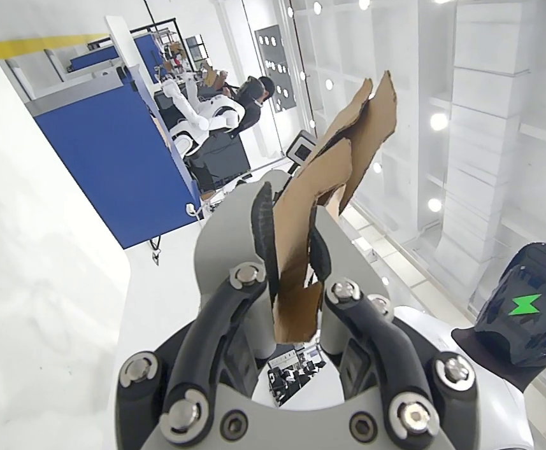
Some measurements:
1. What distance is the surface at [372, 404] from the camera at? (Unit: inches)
2.6
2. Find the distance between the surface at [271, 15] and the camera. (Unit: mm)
6982
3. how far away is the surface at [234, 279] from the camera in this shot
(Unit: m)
0.092
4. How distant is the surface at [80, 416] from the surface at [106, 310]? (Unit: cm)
20.4
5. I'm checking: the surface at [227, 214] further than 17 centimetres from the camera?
no
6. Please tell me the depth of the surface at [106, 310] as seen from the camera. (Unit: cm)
59.6
